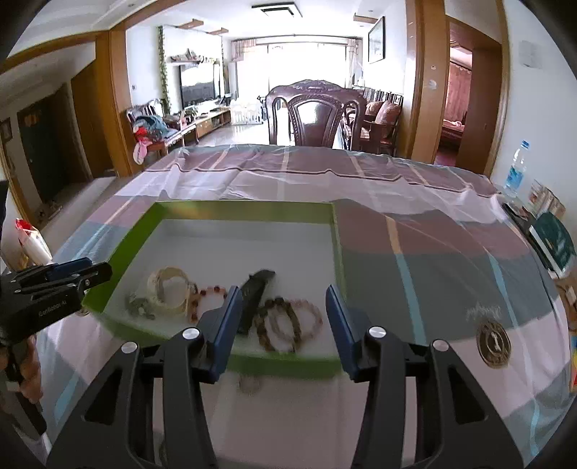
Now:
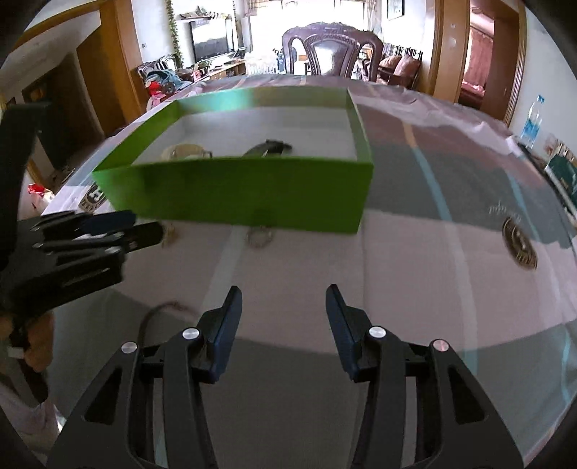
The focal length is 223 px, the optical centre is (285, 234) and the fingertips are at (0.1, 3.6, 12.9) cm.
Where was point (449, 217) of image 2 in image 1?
[423, 332]
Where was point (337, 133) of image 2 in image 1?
[320, 254]
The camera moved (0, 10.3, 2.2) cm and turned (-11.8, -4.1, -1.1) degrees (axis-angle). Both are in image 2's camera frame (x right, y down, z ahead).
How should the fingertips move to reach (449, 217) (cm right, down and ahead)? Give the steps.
Match in image 1: (423, 332)
Lens distortion: too large to triangulate
Depth by eye ≈ 19.5 cm
Right of the camera ≈ 18.0 cm
Down from the camera ≈ -1.9 cm
Offset = (right, down, depth) − fingertips = (18.0, -1.9, 19.5) − (0.1, 3.6, 12.9) = (17.9, -5.5, 6.6) cm
Between the fingers? no
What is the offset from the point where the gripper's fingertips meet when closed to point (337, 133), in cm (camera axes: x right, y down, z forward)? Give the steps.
Match in image 1: (320, 254)
Lens distortion: too large to triangulate
Depth by eye ≈ 29.8 cm
Right of the camera ≈ 7.7 cm
Down from the camera ≈ -14.9 cm
Offset = (right, down, depth) − fingertips = (7.7, -14.9, 29.8) − (0.1, 3.6, 12.9) = (7.6, -18.5, 16.9) cm
Between the fingers? no
